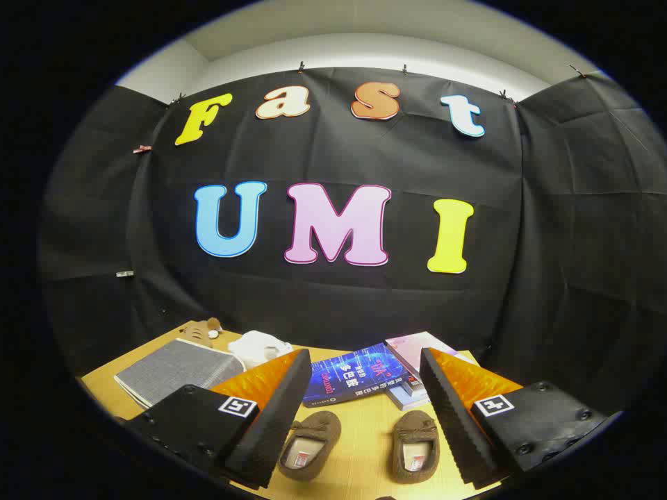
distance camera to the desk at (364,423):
356 millimetres
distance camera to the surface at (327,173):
785 millimetres
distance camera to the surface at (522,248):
721 millimetres
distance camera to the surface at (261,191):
810 millimetres
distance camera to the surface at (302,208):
797 millimetres
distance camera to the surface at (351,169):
778 millimetres
